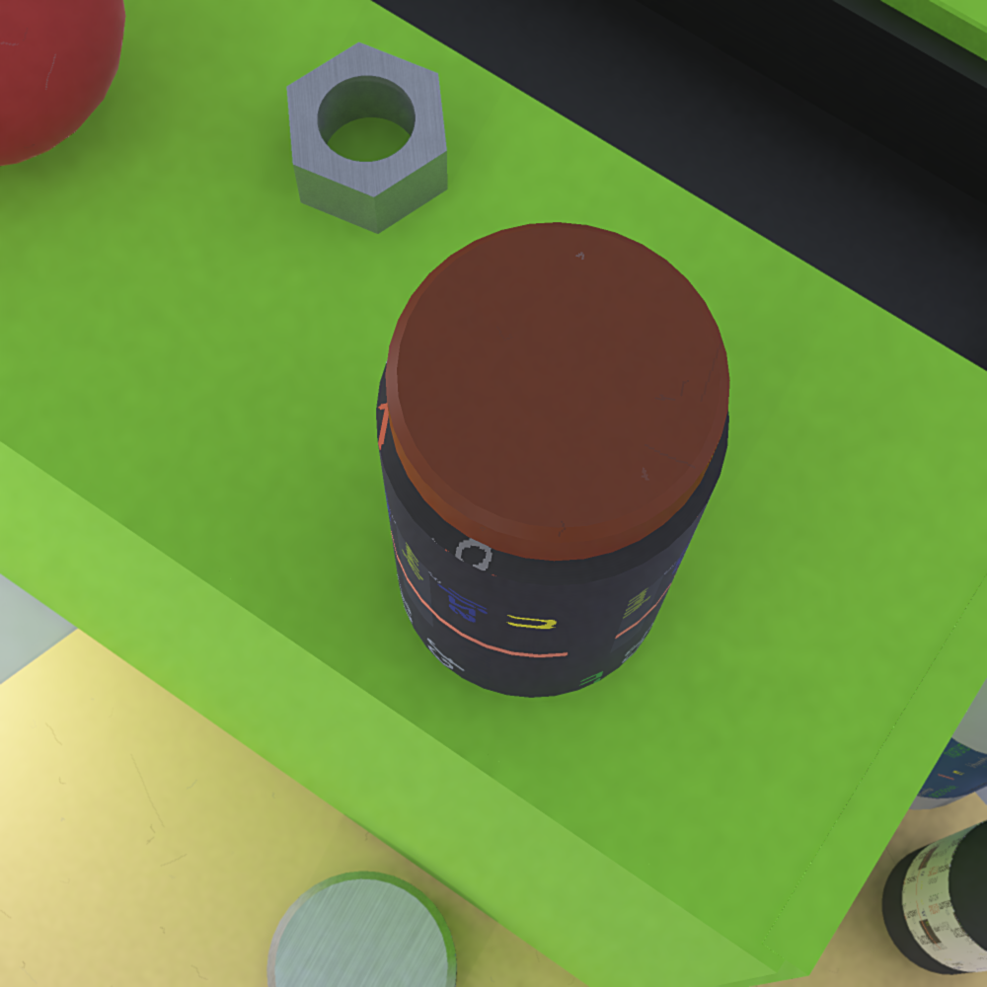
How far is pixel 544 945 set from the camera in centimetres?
73.1

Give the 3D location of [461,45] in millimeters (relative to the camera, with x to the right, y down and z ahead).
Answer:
(-10, -145, 542)

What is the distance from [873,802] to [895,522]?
6.9 cm

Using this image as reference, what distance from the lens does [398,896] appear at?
757 mm

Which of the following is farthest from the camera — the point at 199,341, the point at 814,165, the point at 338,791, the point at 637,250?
the point at 338,791

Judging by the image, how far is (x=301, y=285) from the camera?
42.9cm

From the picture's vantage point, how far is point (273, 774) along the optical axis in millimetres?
808

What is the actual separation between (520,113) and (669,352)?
178mm

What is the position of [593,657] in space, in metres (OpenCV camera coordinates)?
(0.022, 0.035, 0.361)

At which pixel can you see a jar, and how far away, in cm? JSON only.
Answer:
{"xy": [548, 451], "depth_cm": 28.1}

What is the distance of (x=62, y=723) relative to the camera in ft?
2.671

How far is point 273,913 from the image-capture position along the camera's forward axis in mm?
788

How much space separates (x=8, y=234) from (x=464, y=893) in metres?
0.428

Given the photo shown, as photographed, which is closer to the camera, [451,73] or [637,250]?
[637,250]

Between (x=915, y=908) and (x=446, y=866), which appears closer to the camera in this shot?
(x=446, y=866)

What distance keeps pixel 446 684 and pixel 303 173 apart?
13.2 centimetres

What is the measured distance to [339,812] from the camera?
80.3 cm

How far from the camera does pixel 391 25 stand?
0.454 meters
